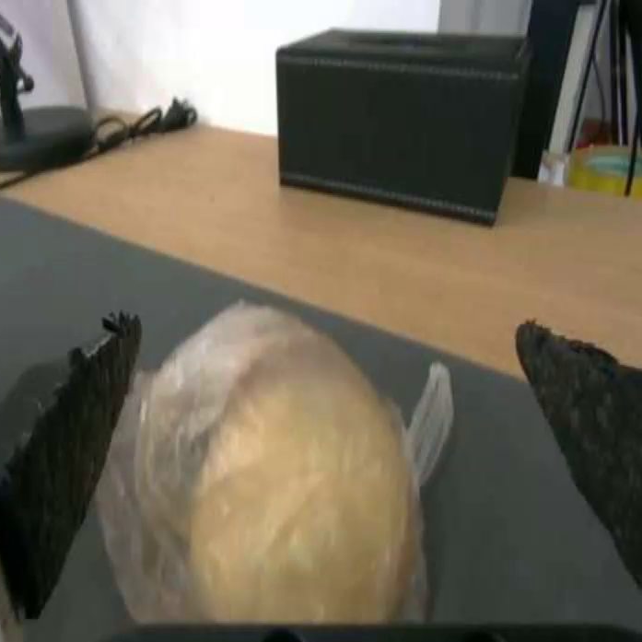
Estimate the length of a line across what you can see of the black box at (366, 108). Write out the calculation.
Actual size: about 19.6 cm
Edges: (278, 95), (516, 132)
Apparent size = sqrt((516 - 278)^2 + (132 - 95)^2) = 241 px
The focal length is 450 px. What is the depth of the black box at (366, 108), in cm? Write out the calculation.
Depth = focal length * actual size / apparent size = 450 * 19.6 / 241 = 36.6 cm
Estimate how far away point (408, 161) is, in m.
0.366
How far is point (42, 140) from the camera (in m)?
0.511
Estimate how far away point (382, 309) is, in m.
0.281
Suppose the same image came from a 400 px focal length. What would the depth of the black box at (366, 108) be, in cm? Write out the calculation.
Depth = focal length * actual size / apparent size = 400 * 19.6 / 241 = 32.5 cm
